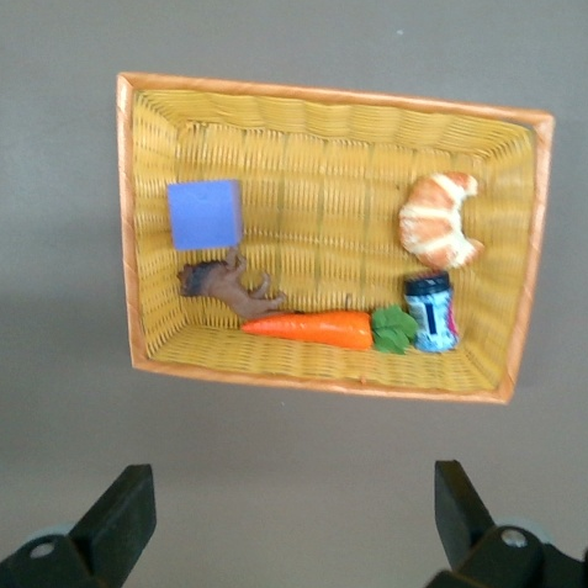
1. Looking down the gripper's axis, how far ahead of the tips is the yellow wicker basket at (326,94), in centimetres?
27.9
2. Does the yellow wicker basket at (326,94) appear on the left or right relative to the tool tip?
right
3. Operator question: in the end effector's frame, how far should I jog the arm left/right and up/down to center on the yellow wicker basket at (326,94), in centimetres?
right: 1.1 / up: 20.5
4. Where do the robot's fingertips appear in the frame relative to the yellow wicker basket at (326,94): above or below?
below
